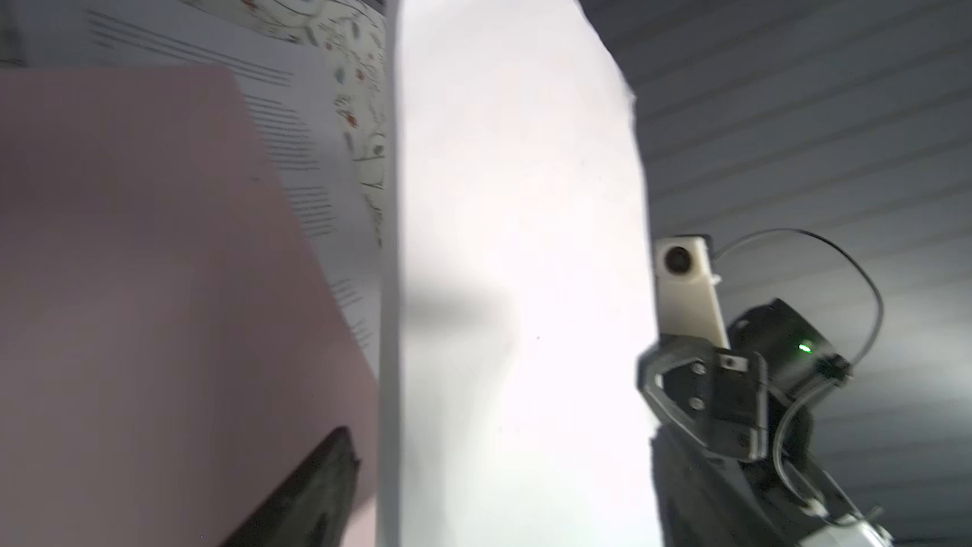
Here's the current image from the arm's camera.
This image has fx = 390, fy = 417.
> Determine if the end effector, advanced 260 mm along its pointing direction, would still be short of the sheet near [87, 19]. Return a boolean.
false
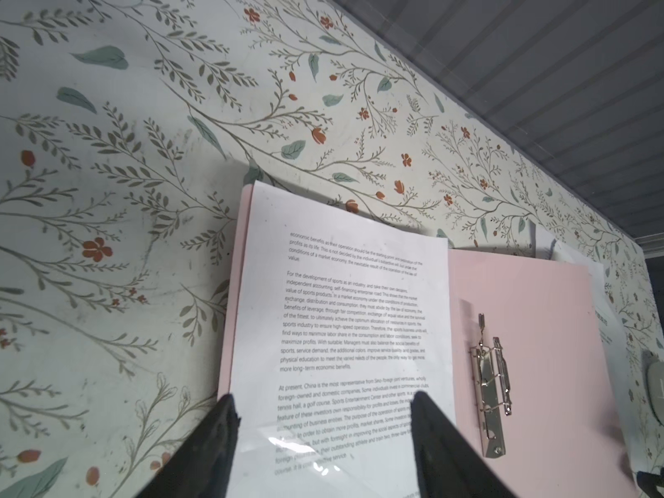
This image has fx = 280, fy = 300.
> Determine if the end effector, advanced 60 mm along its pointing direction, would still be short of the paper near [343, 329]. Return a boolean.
true
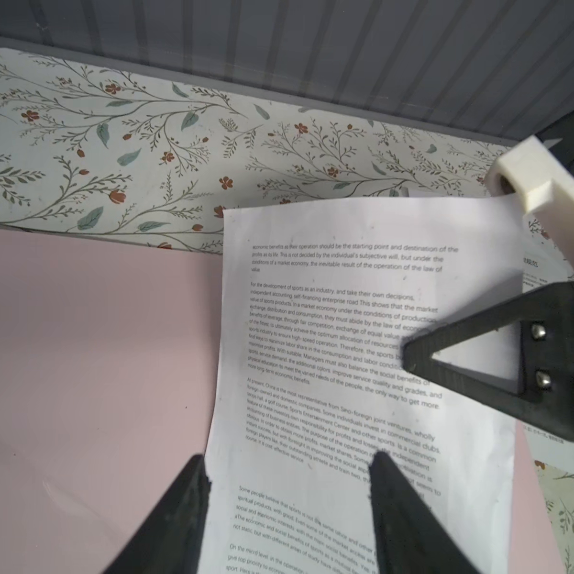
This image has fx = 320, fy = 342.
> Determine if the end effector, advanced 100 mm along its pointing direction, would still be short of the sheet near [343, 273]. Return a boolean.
true
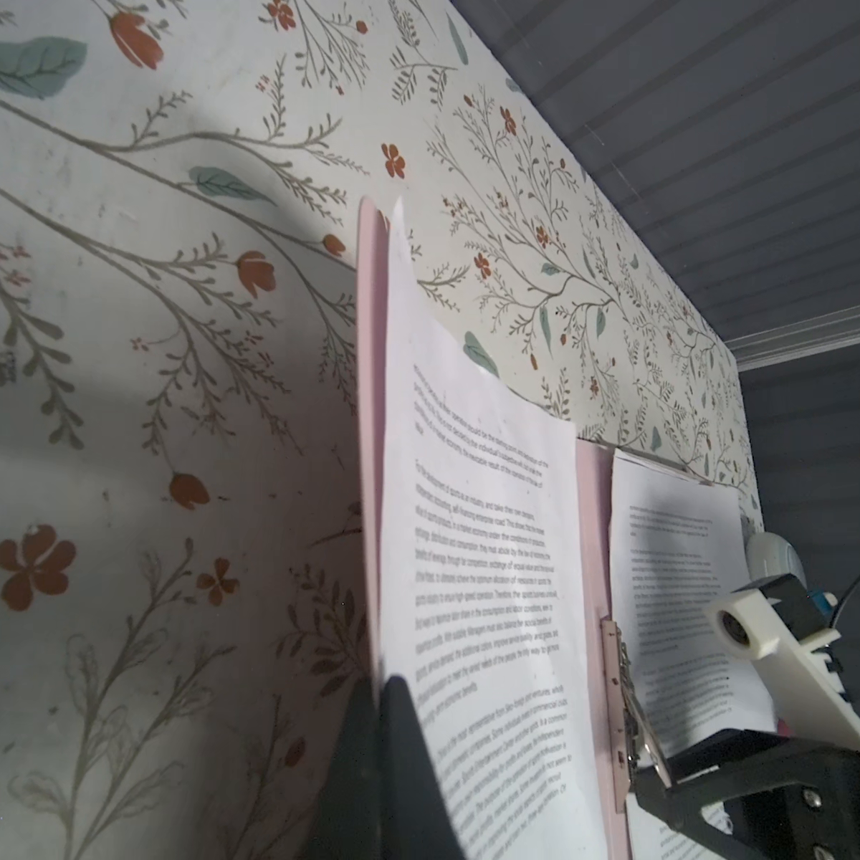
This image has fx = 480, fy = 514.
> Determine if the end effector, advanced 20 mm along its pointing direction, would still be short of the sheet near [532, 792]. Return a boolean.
true
